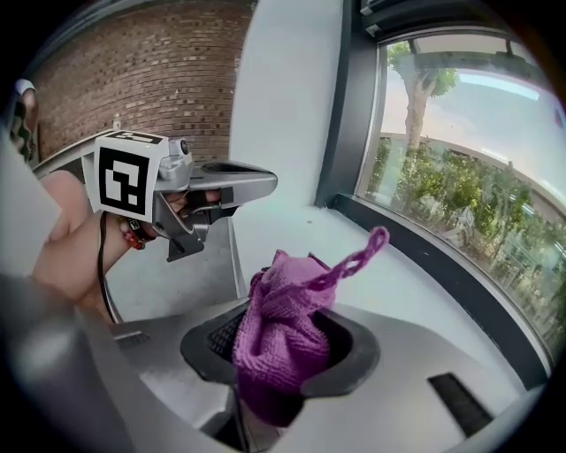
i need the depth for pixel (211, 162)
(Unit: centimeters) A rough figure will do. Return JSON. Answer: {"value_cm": 15}
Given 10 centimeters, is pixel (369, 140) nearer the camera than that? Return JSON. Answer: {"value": false}
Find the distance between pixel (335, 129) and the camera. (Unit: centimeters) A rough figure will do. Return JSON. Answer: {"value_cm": 28}
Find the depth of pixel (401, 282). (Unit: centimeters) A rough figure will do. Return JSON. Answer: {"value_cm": 16}
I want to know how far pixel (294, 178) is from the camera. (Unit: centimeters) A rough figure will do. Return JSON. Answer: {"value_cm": 34}
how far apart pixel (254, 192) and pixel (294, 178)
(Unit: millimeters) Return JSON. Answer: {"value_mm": 228}
